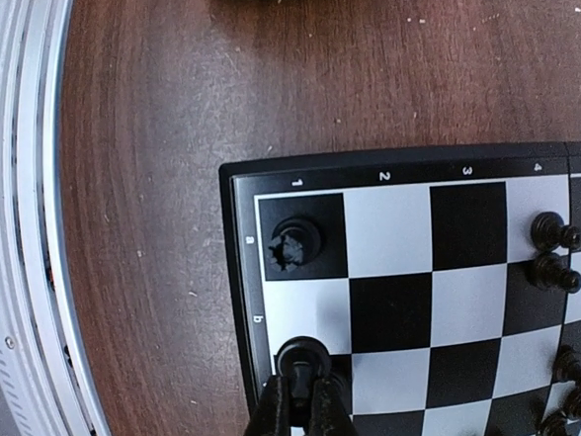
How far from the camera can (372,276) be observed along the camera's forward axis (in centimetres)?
11.9

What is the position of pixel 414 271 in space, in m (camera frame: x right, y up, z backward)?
(0.045, -0.020, -0.116)

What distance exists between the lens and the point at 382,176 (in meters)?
0.115

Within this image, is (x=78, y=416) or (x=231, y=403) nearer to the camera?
(x=231, y=403)

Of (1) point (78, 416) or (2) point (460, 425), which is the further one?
(1) point (78, 416)

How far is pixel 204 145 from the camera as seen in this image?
142 mm

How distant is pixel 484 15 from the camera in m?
0.115

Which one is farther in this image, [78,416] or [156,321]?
[78,416]

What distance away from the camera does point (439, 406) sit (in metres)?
0.119

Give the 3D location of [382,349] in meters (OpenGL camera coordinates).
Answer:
(0.036, -0.051, -0.121)

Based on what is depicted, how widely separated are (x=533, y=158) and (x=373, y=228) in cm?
7.0

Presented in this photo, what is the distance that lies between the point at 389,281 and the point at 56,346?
206mm

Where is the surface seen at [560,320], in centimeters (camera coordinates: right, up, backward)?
(11.6, -4.5, -10.7)

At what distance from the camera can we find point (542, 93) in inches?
4.48

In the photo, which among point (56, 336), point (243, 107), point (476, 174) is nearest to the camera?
point (476, 174)

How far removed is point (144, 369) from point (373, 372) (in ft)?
0.400

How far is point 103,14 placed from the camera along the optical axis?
145mm

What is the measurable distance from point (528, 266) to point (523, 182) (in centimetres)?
3.3

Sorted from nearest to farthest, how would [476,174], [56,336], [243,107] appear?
[476,174]
[243,107]
[56,336]

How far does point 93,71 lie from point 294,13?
0.112 meters

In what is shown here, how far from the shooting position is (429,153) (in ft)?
0.368

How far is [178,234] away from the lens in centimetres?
14.8

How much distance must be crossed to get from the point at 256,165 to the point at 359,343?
0.257 ft
